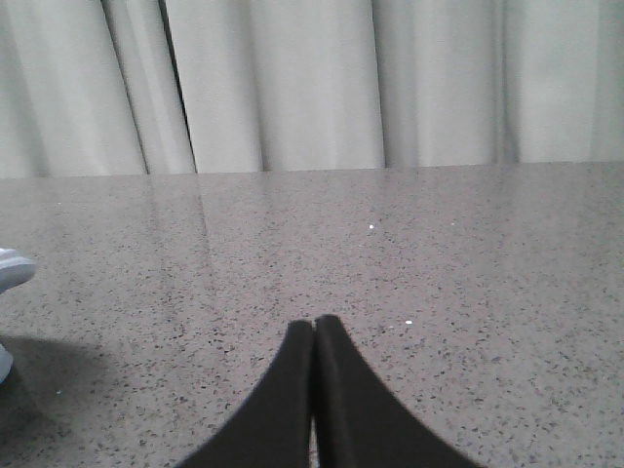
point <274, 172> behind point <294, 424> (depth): 571 mm
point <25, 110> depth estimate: 703 mm
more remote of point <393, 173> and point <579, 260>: point <393, 173>
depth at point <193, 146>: 658 mm
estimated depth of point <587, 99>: 553 mm
